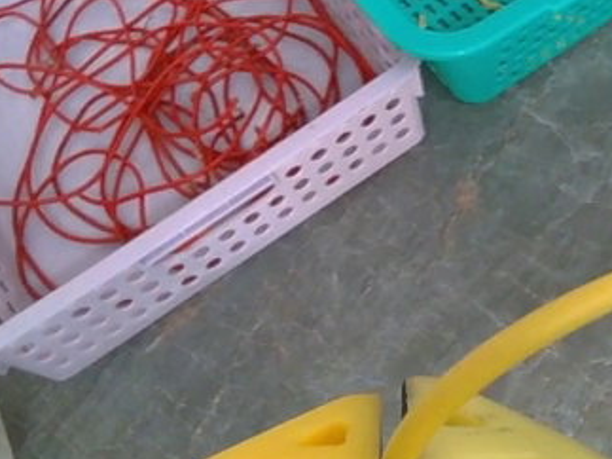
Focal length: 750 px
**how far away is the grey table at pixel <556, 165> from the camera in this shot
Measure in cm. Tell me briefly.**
Around 38.2 centimeters.

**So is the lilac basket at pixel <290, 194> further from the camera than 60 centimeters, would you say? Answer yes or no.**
no

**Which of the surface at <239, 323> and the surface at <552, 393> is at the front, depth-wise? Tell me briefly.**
The nearer one is the surface at <552, 393>.

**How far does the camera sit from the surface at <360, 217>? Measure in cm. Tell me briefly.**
Depth: 40.4 centimeters.

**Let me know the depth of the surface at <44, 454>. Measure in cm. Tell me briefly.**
Depth: 40.2 centimeters.

